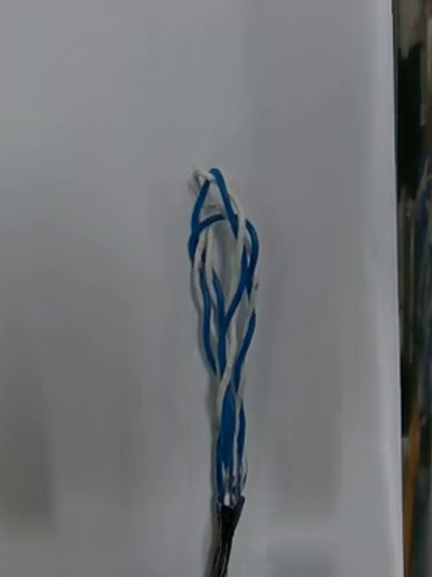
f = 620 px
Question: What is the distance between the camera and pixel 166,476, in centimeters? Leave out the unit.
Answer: 11.6

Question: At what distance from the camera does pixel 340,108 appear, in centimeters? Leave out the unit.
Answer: 10.4

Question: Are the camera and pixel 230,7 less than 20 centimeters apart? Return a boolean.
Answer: True

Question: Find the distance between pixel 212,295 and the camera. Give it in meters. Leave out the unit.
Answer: 0.109

